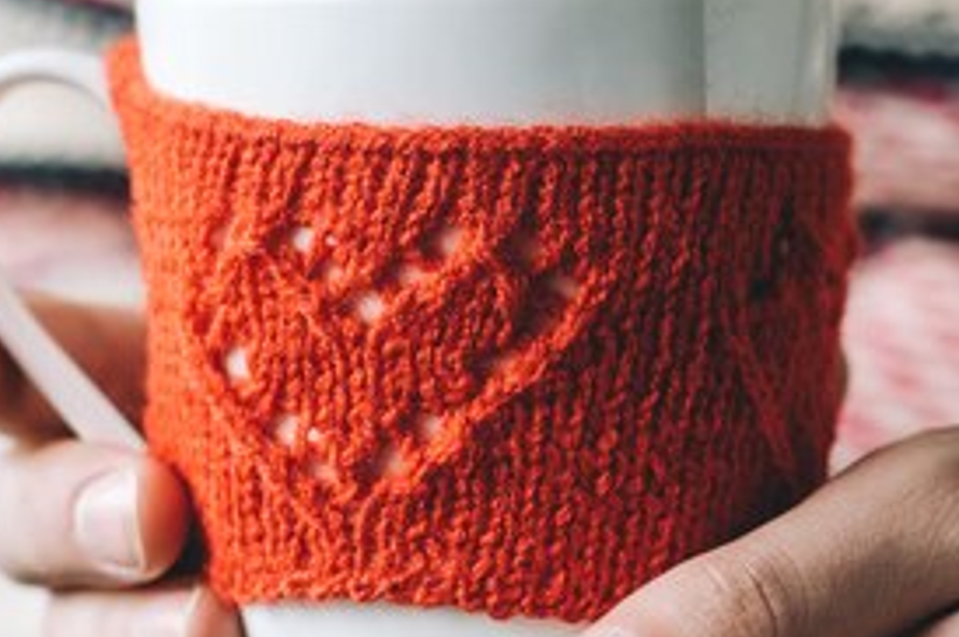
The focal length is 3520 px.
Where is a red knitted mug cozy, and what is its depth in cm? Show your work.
Location: (481, 344)
Opposite edges: (152, 337), (838, 351)
Size in pixels = sqrt((838 - 152)**2 + (351 - 337)**2) = 686 px
Real size ~ 9.0 cm
Depth = focal length * real size / size in pixels = 3520 * 9.0 / 686 = 46.2 cm
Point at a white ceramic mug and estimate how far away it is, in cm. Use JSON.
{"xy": [407, 82], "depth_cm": 45.4}
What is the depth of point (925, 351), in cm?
65.4
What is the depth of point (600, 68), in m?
0.454
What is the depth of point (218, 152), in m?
0.465
